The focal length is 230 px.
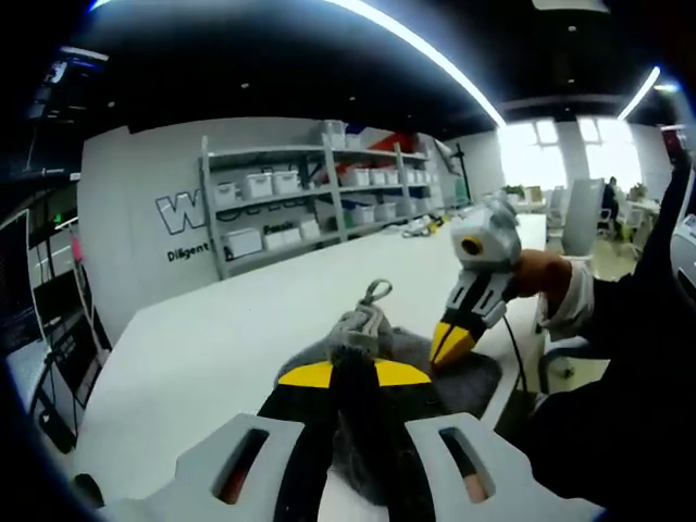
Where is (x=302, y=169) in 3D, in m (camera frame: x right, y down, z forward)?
(-0.774, -1.417, 3.362)

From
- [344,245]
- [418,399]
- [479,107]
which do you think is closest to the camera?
[418,399]

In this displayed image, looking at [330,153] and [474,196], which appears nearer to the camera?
[330,153]

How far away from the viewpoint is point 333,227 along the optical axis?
371.5 centimetres

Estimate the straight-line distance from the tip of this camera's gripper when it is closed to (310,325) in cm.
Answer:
35.1

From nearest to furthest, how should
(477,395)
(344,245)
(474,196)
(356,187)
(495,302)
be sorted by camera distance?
(477,395) < (495,302) < (344,245) < (356,187) < (474,196)

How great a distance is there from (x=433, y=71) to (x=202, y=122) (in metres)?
3.47

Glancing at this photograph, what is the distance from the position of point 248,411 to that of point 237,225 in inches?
117.69

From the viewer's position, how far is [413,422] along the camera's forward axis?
0.185ft

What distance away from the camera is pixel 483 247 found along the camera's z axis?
22.9cm

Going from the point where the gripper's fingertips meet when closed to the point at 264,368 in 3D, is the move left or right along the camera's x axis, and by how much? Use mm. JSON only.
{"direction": "left", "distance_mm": 138}

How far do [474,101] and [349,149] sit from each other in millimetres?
3123

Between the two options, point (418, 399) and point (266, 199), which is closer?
point (418, 399)

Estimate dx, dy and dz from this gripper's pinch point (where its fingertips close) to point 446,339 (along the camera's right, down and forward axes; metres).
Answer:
(0.109, 0.040, 0.111)

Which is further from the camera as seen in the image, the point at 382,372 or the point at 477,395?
the point at 477,395

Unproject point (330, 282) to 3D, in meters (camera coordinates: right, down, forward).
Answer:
(-0.071, 0.071, 0.726)

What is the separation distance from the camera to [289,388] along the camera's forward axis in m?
0.08

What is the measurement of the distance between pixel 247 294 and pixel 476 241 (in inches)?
29.29

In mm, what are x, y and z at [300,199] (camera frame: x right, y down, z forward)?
(-786, -915, 3373)

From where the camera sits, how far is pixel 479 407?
170 mm

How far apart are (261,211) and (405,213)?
2.51m

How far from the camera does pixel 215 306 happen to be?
0.68 meters

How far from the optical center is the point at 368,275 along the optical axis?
0.72m

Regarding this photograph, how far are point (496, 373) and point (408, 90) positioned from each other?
426.3 cm

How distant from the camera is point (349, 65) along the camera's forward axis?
2240 mm

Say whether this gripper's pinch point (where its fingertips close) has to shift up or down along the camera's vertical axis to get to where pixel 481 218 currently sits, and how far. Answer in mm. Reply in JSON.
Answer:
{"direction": "up", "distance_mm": 97}

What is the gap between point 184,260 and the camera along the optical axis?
7.714 feet
